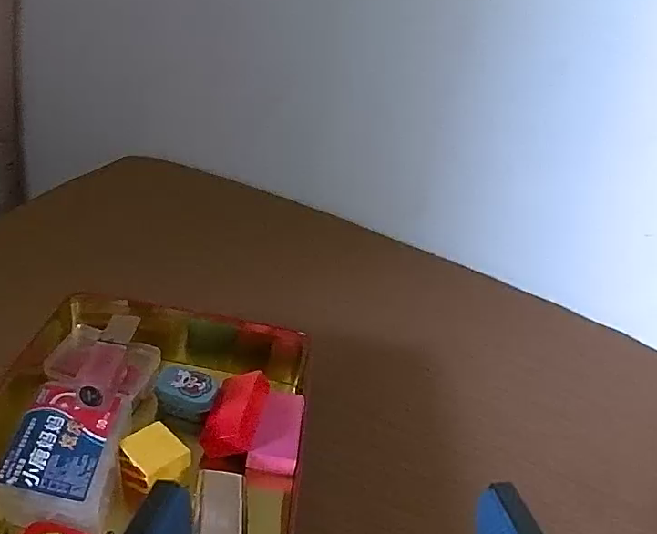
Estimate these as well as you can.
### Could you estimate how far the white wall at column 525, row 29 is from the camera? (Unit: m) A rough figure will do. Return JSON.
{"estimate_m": 0.52}

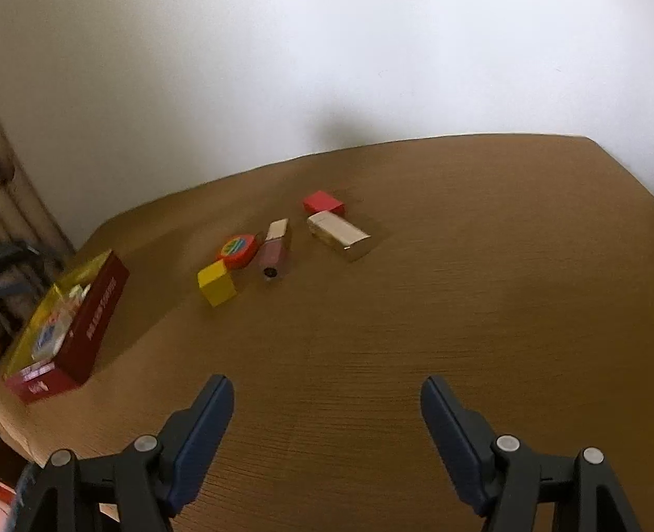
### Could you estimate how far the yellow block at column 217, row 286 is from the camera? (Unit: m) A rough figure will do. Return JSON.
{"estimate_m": 0.32}

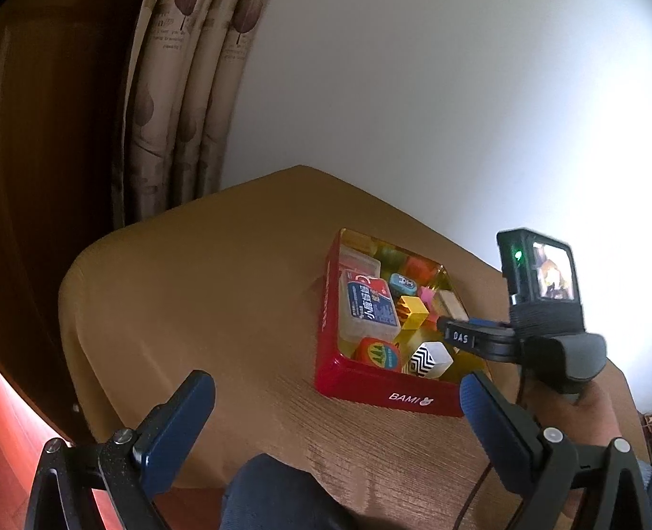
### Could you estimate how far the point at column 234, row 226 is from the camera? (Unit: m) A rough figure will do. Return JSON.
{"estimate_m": 0.43}

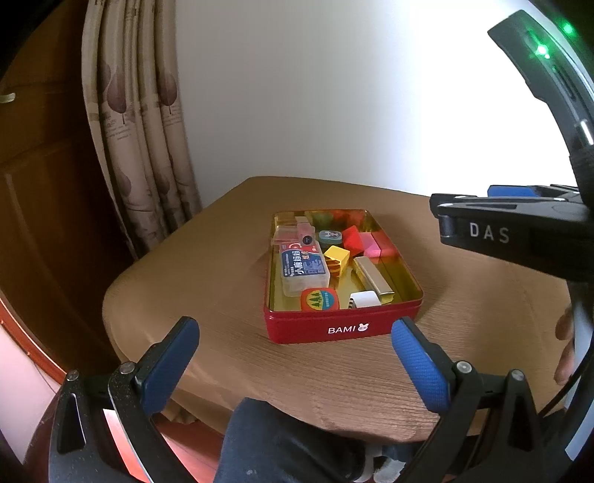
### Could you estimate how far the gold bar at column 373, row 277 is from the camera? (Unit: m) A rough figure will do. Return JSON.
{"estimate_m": 0.30}

